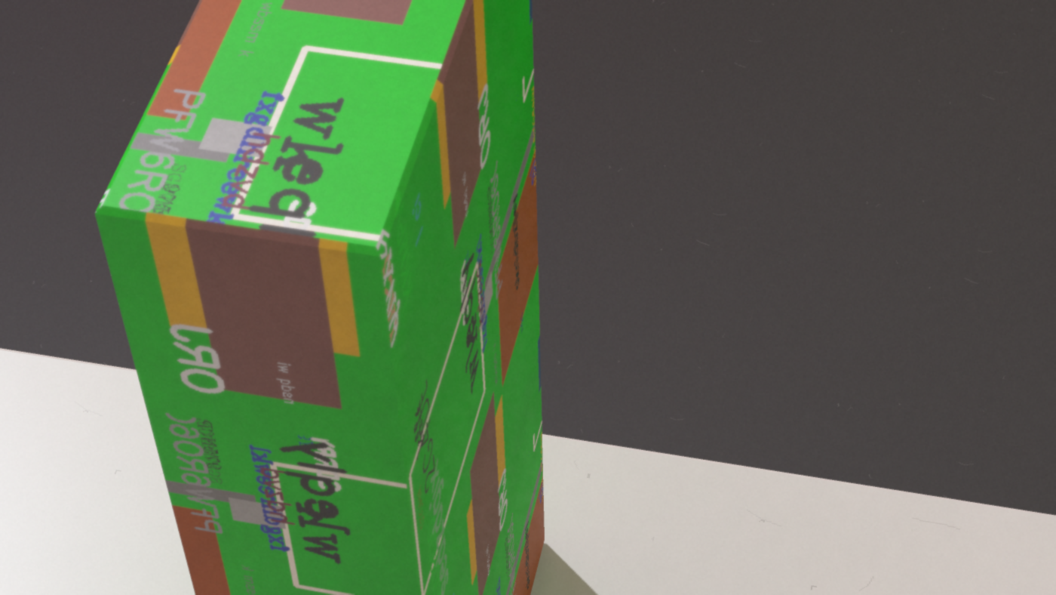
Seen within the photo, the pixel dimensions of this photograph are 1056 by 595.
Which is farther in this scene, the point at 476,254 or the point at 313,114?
the point at 476,254

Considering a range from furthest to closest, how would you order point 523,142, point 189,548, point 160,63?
point 160,63, point 523,142, point 189,548

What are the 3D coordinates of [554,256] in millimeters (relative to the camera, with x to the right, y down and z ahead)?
(19, -29, 1415)

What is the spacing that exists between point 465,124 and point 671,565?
171mm

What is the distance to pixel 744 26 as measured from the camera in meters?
1.569

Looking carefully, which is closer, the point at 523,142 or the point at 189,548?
the point at 189,548

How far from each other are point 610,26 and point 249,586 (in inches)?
50.87

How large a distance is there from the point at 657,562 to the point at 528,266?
100mm

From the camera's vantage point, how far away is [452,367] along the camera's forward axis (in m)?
0.300

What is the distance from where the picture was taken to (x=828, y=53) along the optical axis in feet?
5.075

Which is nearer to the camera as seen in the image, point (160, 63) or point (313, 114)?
point (313, 114)

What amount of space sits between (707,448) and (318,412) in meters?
1.045

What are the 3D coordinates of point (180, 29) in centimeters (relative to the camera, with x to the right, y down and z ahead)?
(-27.1, -20.8, 157.9)

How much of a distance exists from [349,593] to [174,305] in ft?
0.213

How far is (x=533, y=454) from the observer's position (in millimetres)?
397

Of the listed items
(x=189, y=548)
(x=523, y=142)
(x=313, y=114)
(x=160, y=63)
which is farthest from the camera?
(x=160, y=63)

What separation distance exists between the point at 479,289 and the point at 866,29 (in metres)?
1.297

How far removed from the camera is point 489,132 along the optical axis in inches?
11.85

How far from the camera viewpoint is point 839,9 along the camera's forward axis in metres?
1.580

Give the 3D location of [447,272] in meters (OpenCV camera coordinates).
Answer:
(-0.011, -0.004, 0.286)

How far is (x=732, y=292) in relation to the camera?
1.390 meters

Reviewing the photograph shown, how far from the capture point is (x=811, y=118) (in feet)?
4.922

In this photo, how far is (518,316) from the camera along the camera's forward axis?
1.160 ft
